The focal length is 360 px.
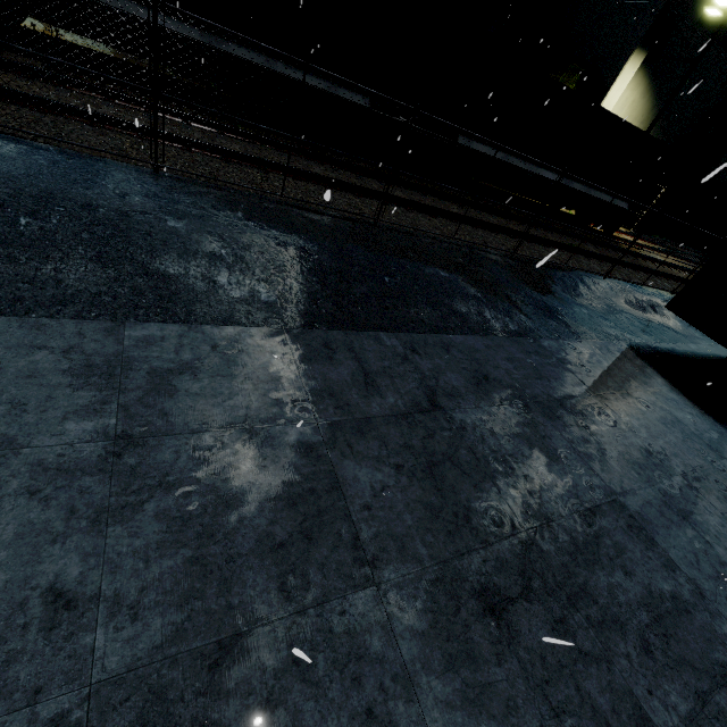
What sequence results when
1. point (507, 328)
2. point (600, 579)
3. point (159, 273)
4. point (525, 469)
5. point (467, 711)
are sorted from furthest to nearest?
point (507, 328) → point (159, 273) → point (525, 469) → point (600, 579) → point (467, 711)

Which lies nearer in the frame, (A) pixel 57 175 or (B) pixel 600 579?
(B) pixel 600 579

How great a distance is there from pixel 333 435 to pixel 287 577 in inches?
43.0

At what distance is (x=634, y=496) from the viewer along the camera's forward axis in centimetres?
361

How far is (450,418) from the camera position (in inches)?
141

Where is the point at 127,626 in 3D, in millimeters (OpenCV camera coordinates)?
(-1088, 1214, 1678)

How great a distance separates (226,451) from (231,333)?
1.33 metres

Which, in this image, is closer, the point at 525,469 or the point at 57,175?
the point at 525,469

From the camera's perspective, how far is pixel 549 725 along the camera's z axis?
1933 mm

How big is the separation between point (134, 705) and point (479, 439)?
2949 mm

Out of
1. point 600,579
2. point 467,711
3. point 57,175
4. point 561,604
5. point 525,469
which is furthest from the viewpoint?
point 57,175

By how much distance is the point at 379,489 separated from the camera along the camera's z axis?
2691 millimetres

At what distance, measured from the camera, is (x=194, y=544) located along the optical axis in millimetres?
2018

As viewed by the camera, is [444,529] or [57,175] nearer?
[444,529]

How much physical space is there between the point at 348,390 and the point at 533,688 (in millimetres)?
2348

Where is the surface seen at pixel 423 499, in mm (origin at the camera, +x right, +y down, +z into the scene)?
(451, 1028, 2752)

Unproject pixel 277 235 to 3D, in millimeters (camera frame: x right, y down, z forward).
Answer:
(-1382, -2060, 5859)

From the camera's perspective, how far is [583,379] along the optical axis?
521 cm

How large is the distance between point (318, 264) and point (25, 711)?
5178 mm

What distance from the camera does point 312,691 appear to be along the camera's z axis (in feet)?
5.65

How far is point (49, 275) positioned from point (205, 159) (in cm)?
422

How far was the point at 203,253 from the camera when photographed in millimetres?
4855

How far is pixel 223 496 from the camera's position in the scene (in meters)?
2.27
